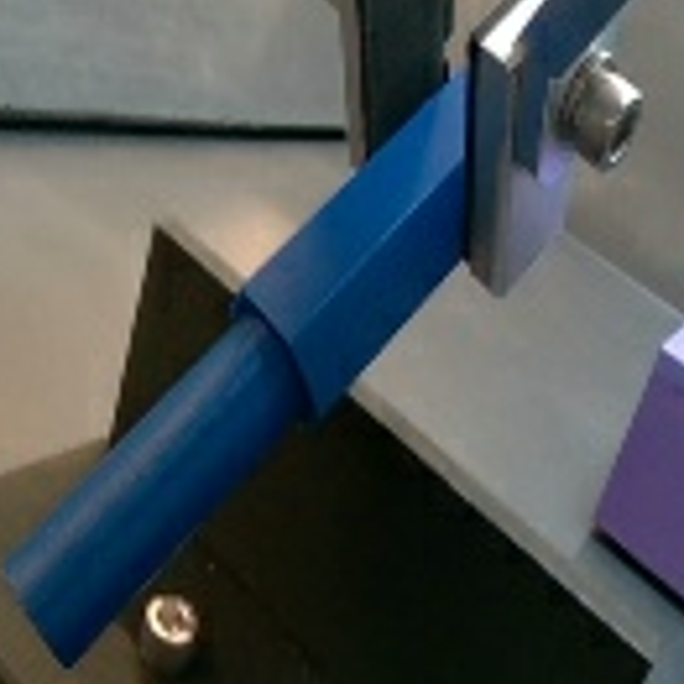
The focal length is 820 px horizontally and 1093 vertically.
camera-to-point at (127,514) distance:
0.122 m
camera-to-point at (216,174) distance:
0.374 m
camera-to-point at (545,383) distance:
0.342 m
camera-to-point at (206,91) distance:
0.408 m
